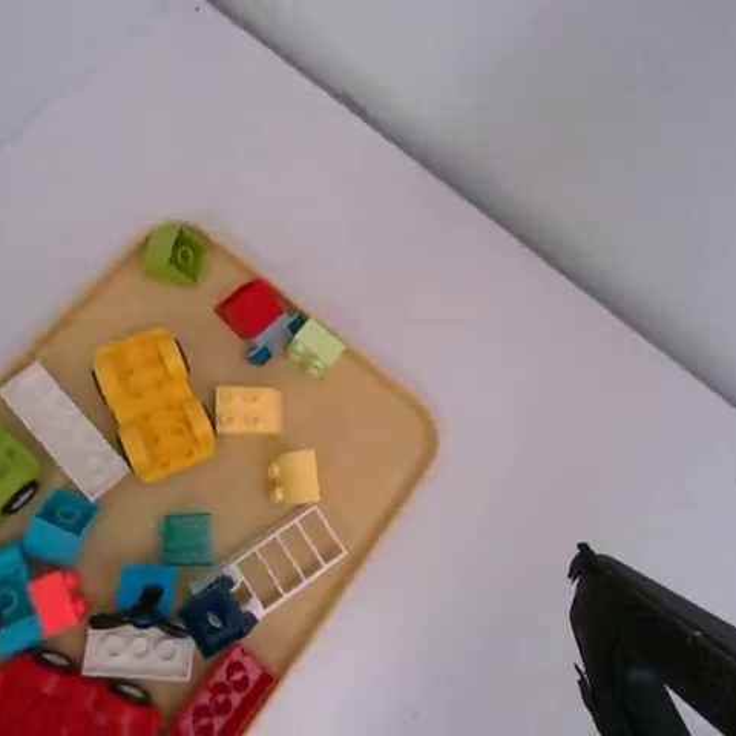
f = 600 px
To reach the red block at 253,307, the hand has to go left.
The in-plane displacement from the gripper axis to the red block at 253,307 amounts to 2 cm to the left and 7 cm down.
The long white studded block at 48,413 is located 33 cm from the end effector's fingertips.
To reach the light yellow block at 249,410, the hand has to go left.
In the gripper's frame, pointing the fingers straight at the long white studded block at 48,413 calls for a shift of 15 cm to the left and 12 cm down.
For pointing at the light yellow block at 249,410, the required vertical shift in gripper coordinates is down.
